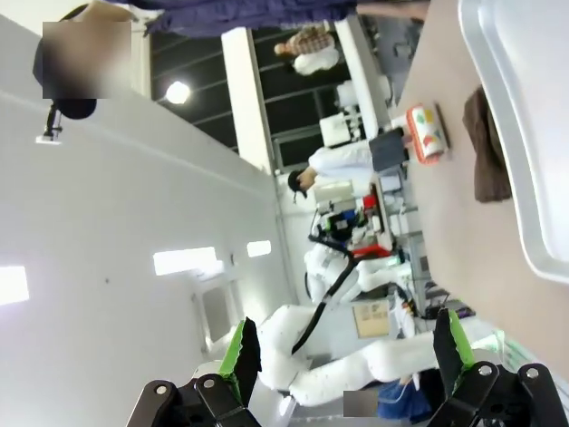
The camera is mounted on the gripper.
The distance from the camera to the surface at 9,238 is 4 feet.
